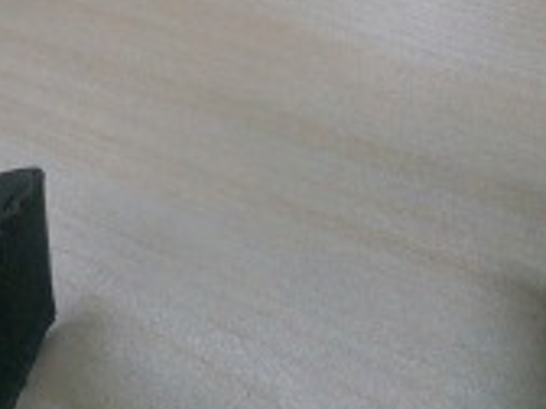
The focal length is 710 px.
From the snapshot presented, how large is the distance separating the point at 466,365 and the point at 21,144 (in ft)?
0.270

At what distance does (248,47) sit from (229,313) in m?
0.054

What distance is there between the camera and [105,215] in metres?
0.116

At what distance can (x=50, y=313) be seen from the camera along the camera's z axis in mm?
102

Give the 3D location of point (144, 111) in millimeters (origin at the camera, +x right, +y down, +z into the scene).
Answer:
(-24, -17, 127)

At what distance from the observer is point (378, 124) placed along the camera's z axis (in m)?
0.126

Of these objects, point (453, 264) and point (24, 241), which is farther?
point (453, 264)

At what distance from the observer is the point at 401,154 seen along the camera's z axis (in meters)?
0.123

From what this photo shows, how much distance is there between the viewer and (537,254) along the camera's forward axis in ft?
0.374

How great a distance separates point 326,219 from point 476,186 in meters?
0.026

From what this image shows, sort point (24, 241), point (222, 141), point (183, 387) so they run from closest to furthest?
point (24, 241)
point (183, 387)
point (222, 141)

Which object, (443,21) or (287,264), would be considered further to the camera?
(443,21)

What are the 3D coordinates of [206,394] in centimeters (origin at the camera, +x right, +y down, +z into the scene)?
(-1.0, 2.7, 10.2)

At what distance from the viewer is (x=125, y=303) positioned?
10.9 cm

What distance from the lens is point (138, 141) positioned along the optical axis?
0.124 meters

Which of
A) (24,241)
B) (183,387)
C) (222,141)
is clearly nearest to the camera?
(24,241)

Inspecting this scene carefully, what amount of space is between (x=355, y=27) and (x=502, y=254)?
5.3cm

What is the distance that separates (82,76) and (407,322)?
0.243 feet

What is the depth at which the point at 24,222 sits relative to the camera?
80 millimetres

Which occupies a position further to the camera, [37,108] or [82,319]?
[37,108]

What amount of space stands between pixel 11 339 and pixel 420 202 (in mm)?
68

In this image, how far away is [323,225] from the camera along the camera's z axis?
0.116 metres

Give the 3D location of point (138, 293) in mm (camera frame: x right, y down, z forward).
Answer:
(-21, 14, 110)
